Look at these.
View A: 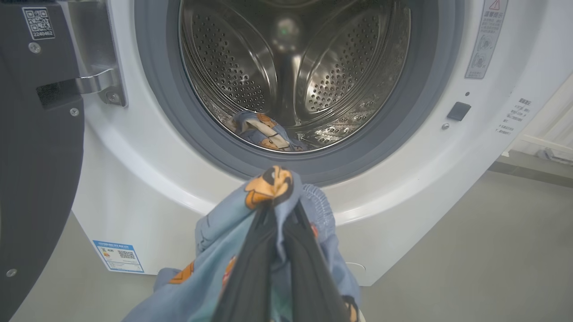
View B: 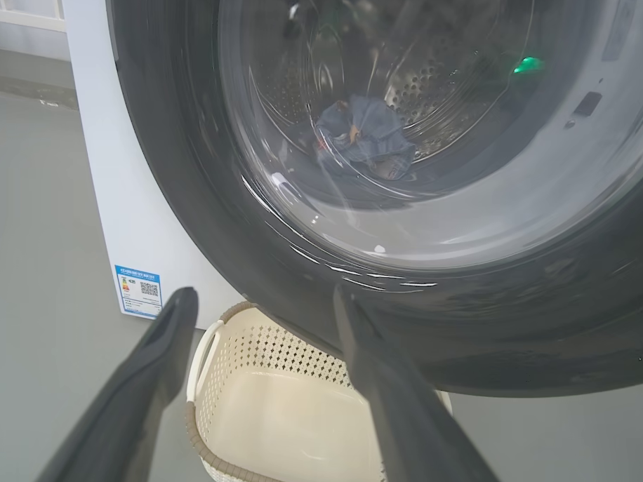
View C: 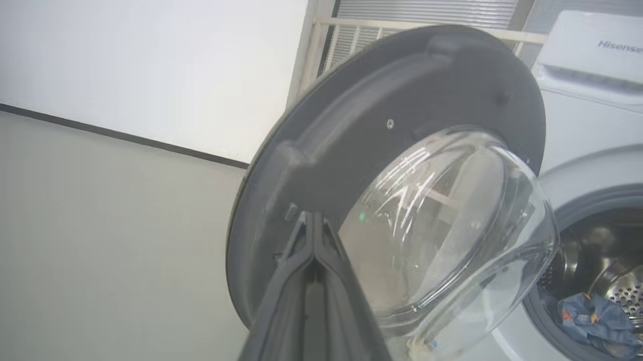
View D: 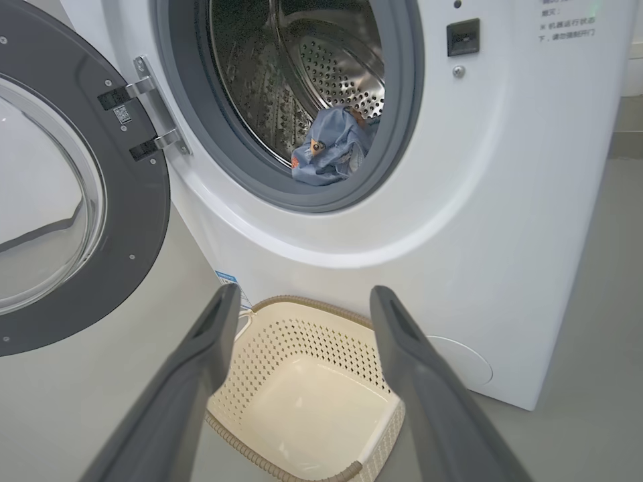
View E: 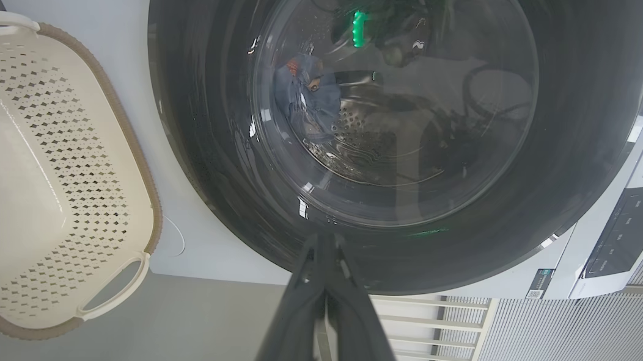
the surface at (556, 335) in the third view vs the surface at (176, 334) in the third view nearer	the surface at (556, 335) in the third view
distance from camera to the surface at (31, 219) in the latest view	390 mm
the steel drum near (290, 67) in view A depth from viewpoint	542 mm
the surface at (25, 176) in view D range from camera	354 mm
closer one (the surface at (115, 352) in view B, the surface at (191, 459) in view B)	the surface at (191, 459) in view B
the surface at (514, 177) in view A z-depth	1196 mm
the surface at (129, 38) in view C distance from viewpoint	1133 mm
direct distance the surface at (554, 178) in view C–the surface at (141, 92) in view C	1619 mm
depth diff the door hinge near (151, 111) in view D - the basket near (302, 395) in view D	-97 mm
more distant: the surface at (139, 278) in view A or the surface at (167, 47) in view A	the surface at (139, 278) in view A
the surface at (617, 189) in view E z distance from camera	301 mm
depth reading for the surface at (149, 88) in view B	278 mm
